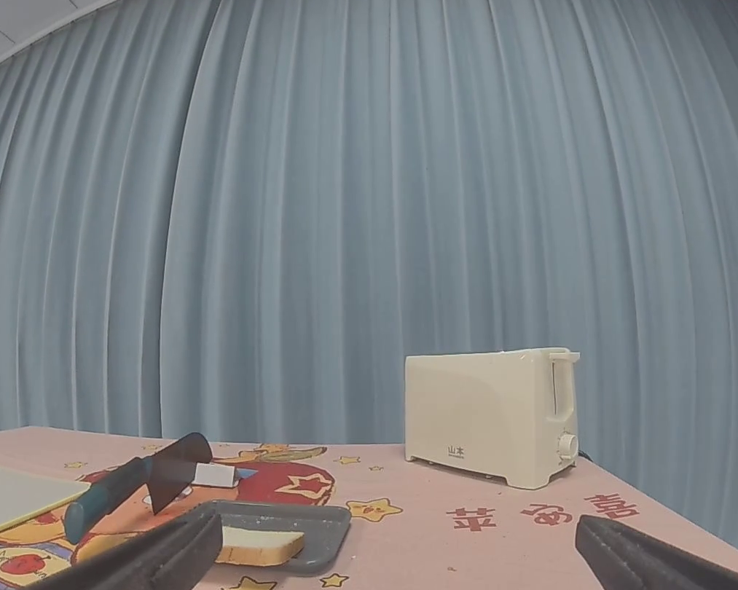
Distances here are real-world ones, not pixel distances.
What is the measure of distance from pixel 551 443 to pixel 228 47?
1807 mm

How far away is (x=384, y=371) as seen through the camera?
1121 millimetres

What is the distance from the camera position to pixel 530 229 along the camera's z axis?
3.757ft

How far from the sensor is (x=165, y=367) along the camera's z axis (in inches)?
46.49

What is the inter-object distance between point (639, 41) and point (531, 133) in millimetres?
786

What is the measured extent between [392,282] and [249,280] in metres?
0.482

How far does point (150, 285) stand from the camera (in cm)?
125.4

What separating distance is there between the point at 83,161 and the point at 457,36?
5.393 feet

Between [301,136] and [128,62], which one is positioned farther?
[128,62]

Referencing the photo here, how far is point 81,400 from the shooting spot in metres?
1.250

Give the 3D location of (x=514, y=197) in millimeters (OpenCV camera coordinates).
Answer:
(469, -325, 1172)

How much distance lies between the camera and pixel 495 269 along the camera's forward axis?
1.155 meters

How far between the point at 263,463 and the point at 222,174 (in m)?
1.096

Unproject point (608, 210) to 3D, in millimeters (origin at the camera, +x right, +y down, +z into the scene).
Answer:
(802, -302, 1129)

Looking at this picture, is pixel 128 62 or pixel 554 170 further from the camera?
pixel 128 62

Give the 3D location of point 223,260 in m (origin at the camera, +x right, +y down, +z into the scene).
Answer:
(-0.487, -0.120, 1.239)

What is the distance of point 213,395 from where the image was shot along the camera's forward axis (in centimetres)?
118.0

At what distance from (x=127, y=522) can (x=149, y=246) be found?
1.190 meters

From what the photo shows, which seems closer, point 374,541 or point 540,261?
point 374,541

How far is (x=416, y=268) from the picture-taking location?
1170mm

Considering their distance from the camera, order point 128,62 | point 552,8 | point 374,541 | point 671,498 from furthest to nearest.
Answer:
point 128,62 > point 552,8 > point 671,498 > point 374,541

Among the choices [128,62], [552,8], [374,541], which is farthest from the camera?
[128,62]

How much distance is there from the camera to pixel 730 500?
2.858 feet
